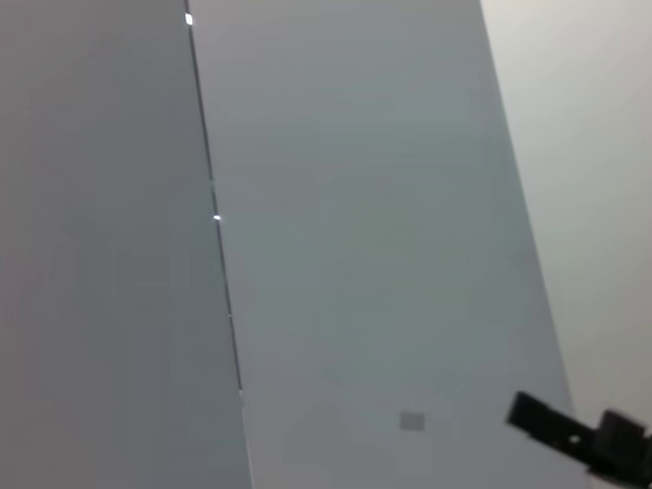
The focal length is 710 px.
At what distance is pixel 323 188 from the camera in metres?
0.93

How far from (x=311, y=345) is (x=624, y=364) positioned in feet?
6.42

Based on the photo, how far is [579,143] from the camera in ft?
8.92

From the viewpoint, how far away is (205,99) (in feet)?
3.04

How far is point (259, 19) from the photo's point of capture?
3.132 ft

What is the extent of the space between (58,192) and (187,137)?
17.2cm

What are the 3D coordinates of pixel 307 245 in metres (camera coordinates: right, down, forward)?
(-0.023, 0.002, 0.914)

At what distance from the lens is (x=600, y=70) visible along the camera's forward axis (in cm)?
275.1

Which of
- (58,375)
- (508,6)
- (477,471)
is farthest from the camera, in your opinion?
(508,6)

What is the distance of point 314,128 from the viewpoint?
3.080ft

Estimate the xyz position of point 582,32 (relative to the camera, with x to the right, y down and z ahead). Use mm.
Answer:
(1007, -837, 2847)

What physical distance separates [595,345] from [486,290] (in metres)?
1.83

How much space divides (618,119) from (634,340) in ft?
2.66

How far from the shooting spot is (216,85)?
0.94 metres

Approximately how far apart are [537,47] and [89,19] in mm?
2393

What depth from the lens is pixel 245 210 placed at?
91.3 centimetres

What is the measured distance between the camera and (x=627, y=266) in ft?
8.37

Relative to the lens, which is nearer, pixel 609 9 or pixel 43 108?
pixel 43 108

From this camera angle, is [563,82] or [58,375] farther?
[563,82]

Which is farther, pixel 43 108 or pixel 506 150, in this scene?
pixel 506 150

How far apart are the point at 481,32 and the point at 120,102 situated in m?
0.49

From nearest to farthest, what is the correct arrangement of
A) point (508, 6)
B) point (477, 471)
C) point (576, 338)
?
1. point (477, 471)
2. point (576, 338)
3. point (508, 6)

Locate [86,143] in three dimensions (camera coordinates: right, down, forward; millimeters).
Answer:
(-289, -122, 859)
